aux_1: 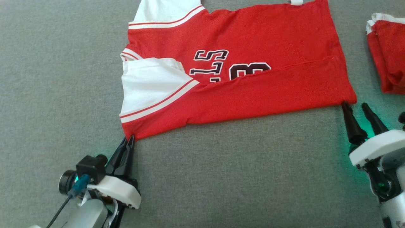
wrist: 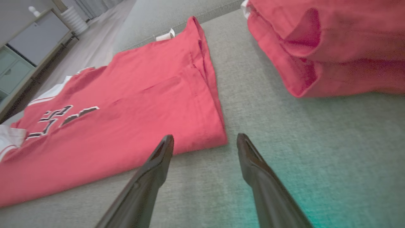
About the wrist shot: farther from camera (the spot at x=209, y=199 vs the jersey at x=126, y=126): The jersey at x=126, y=126.
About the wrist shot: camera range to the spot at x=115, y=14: 242.8 cm.
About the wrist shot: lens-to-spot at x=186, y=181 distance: 11.6 cm.
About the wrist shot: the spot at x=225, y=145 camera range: 11.9 cm.
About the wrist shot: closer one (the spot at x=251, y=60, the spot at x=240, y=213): The spot at x=240, y=213.
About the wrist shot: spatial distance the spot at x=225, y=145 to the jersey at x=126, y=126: 10.4 cm.
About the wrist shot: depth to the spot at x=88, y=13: 291.5 cm.
